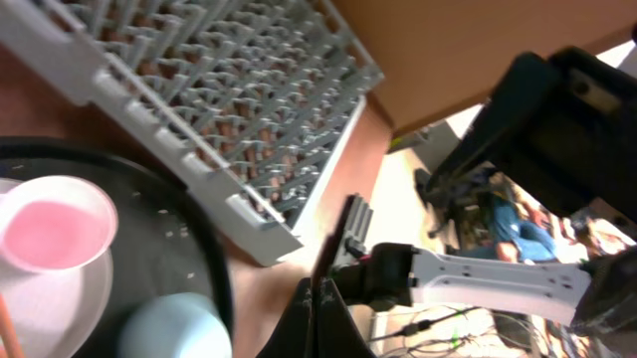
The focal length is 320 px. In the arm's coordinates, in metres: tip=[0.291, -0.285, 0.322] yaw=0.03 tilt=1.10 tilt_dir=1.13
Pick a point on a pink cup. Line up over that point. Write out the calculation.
Pink cup: pixel (58, 212)
Spot straight below the gripper: (98, 322)
Error right in the picture ≈ -0.060 m
Error up in the picture ≈ 0.089 m
Picture right, in the arm's axes = (cos(yaw), sin(yaw)) = (cos(0.03), sin(0.03)) = (1.000, 0.030)
Picture up, in the arm's axes = (-sin(yaw), cos(yaw)) = (-0.030, 1.000)
Move = error right · picture right + error up · picture up = -0.060 · (1.000, 0.030) + 0.089 · (-0.030, 1.000) = (-0.063, 0.087) m
New position = tip + move = (0.291, -0.285) + (-0.063, 0.087) = (0.228, -0.198) m
Distance to move = √((-0.063)² + 0.087²) = 0.107 m
Already lined up (within 0.02 m)? 0.107 ≥ 0.02, so no
